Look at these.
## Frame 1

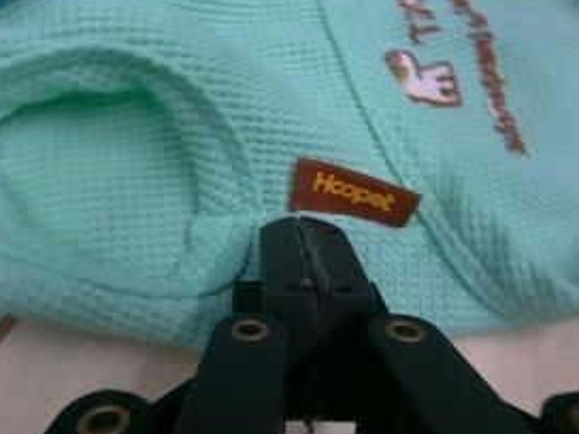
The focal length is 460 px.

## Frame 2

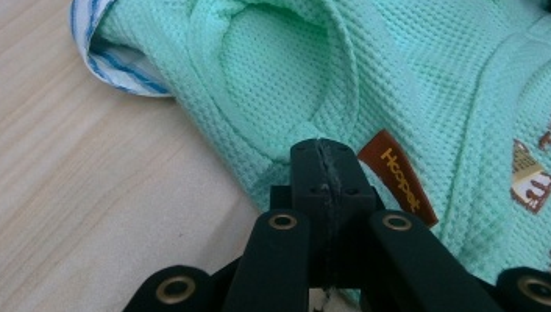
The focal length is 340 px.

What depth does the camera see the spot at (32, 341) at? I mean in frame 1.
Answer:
9.9cm
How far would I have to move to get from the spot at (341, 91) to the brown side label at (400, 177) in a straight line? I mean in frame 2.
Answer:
4.2cm
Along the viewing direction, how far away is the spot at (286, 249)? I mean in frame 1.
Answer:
8.7cm
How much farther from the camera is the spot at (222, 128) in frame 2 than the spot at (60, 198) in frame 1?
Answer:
2.6cm
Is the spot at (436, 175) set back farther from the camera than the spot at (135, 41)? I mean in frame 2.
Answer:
nope
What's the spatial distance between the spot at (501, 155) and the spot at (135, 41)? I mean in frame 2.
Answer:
13.5cm
